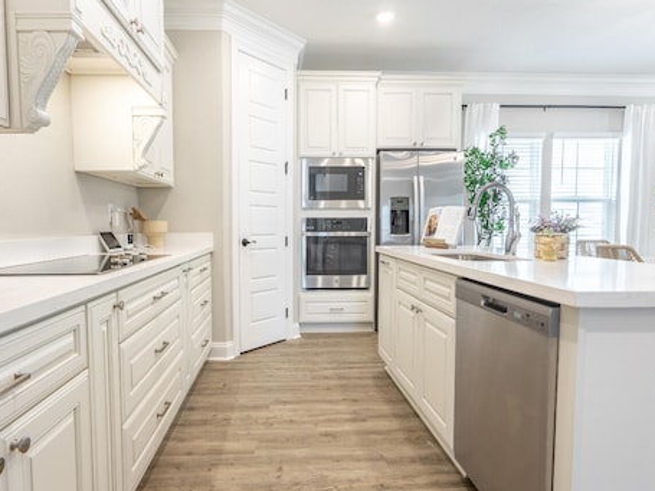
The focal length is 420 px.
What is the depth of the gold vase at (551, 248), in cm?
180.3
